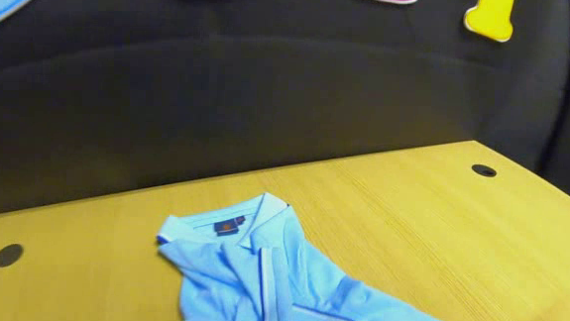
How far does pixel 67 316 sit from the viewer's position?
21.9cm

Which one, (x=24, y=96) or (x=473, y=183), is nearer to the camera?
(x=24, y=96)

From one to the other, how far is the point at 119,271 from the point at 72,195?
0.193 meters

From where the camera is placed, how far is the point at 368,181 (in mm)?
483

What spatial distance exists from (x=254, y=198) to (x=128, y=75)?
0.244 m

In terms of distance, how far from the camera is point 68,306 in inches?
9.11

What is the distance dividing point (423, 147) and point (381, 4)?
34.9 cm

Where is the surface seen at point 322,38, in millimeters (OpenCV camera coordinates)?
(52, -186, 392)

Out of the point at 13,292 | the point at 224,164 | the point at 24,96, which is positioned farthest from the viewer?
the point at 224,164

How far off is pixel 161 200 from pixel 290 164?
217 millimetres

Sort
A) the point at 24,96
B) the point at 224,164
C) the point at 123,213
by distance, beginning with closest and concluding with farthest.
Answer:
the point at 24,96, the point at 123,213, the point at 224,164

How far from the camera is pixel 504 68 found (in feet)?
1.884

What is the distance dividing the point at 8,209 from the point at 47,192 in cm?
8.7

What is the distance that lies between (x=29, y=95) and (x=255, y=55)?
0.954ft

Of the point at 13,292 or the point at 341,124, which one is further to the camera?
the point at 341,124

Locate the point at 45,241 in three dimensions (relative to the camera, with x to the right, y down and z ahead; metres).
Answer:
(-0.317, 0.112, 0.318)

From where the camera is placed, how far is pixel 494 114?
65.3 cm

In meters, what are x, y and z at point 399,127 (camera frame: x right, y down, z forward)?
(0.209, -0.073, 0.554)

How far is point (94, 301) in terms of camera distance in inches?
9.61

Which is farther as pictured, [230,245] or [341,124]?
[341,124]

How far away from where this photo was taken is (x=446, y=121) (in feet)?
1.966

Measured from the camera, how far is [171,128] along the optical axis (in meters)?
0.401

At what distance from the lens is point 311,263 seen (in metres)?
0.303
